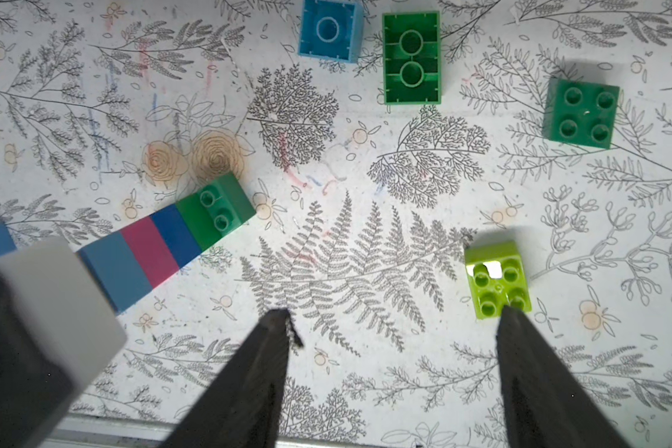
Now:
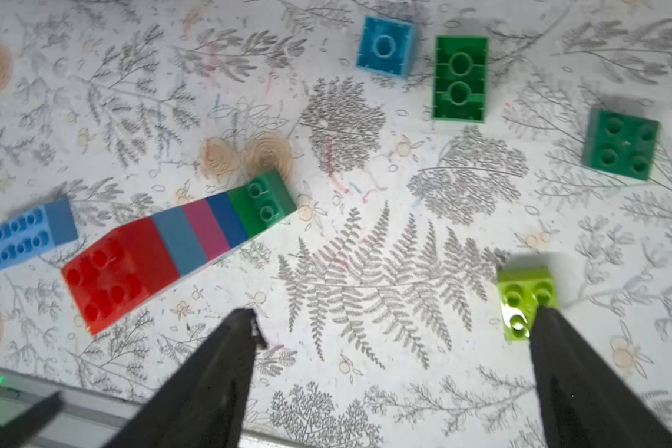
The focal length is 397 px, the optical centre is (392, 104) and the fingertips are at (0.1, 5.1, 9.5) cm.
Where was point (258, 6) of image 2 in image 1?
out of view
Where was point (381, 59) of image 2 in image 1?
[326, 43]
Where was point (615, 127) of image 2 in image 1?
[574, 97]
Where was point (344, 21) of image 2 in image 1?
[283, 3]
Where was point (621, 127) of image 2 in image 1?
[580, 96]
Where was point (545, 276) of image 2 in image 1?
[512, 252]
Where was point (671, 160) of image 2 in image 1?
[632, 123]
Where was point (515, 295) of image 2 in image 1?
[482, 275]
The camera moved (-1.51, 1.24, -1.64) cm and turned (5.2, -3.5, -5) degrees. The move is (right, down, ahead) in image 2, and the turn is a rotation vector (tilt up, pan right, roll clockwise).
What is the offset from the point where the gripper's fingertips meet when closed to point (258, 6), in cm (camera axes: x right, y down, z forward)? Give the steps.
In image 1: out of view, so can't triangulate
Depth by eye: about 28.7 cm
Right of the camera: about -9.7 cm
Down from the camera: about -6.6 cm
From the fingertips = (right, down, depth) - fingertips = (-9.7, -6.6, 28.7) - (0.1, 5.1, 9.5) = (-9.8, -11.7, 19.2) cm
Between the fingers? no
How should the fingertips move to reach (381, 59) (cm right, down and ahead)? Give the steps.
In image 1: (326, 43)
Lens distortion: small
Corrected for the turn = (326, 43) rotated by (-5.2, 3.5, 5) degrees = (355, 75)
Shift in x = 355 - 381 = -26 px
Pixels from centre = 355 - 392 = -37 px
Depth = (focal length * move right - pixels from centre * move ahead) / shift = (397 * (-1.51) - (-37) * (-1.64)) / (-26) = (-599.47 - 60.68) / (-26) = -660.15 / (-26) = 25.4 cm
Right of the camera: about -0.7 cm
Down from the camera: about -2.7 cm
From the fingertips = (right, down, depth) - fingertips = (-0.7, -2.7, 25.4) - (0.1, 5.1, 9.5) = (-0.8, -7.8, 15.9) cm
Between the fingers? no
